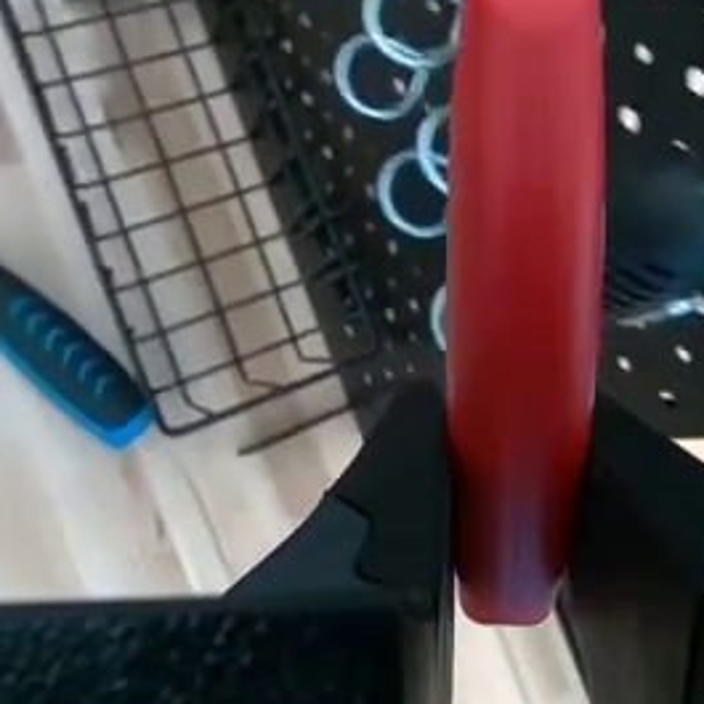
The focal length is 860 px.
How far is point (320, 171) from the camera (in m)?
0.395
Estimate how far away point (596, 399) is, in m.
0.097
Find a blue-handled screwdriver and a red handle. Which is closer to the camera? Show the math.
Blue-handled screwdriver: pixel (49, 346), depth ≈ 38.7 cm
Red handle: pixel (527, 62), depth ≈ 7.5 cm
Depths: 7.5 < 38.7
Closer: red handle
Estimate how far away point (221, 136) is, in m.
0.466
